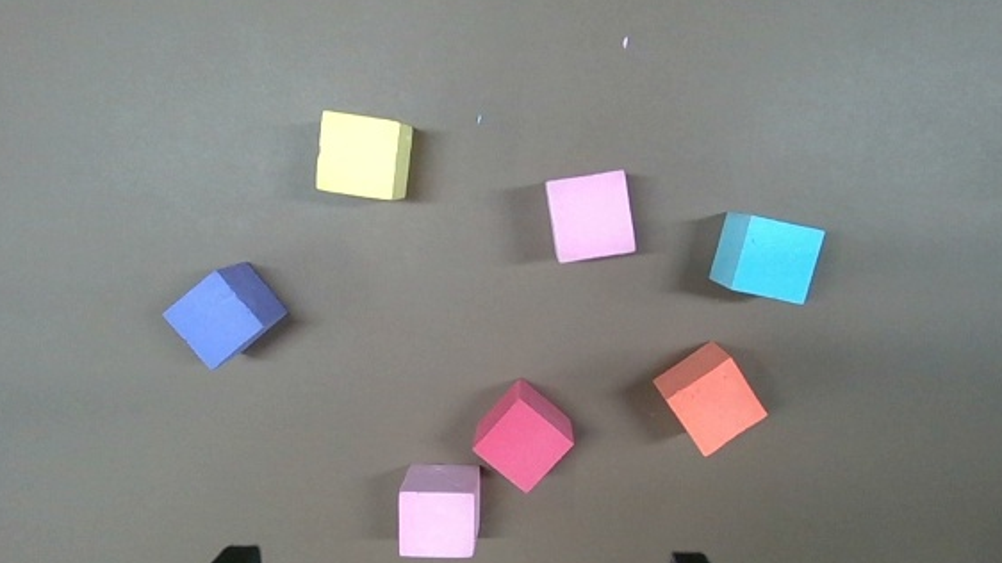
- What's the z-distance of the pale pink block at (439, 497) from the camera?
- 578 mm
- Is the pebbled blue foam cube at (229, 309)'s width bigger than 43 mm? (yes/no)
- yes
- For the orange block at (705, 389), is its width over 30 mm? (yes/no)
- yes
- Need depth of the orange block at (705, 389) from the camera.
- 554 mm
- What's the grasp width for the pale pink block at (439, 497)?
- 66 mm
